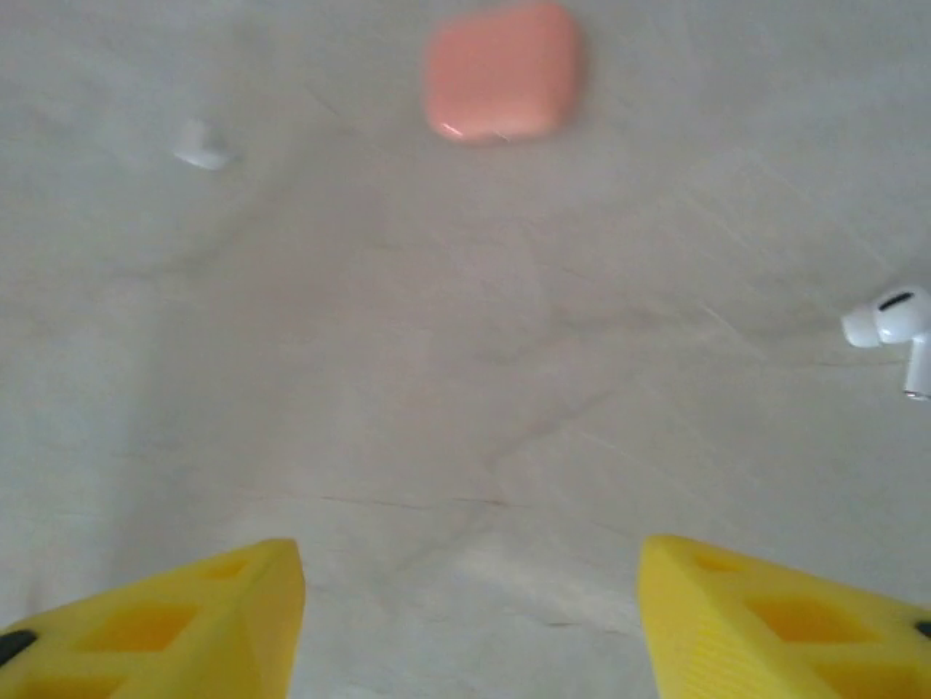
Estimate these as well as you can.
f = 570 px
I'm trying to aim at the closed pink case seen at [505, 70] — tell me the sideways and up/down shift.
[a] right by 0.6 inches and up by 2.9 inches
[b] right by 0.6 inches and down by 2.9 inches
[a]
How far does the TCP still need to travel forward to reach the level of the closed pink case seen at [505, 70]?
[a] 11.8 inches
[b] 6.3 inches
[b]
What's the forward offset of the white earbud seen at [890, 325] from the fingertips along the tool axis?
[a] 5.2 inches
[b] 3.2 inches
[b]
Find the gripper displacement, left-right and up-down in the camera view, that aligns it with the white earbud seen at [890, 325].
[a] right by 4.8 inches and up by 0.3 inches
[b] left by 4.8 inches and up by 0.3 inches
[a]
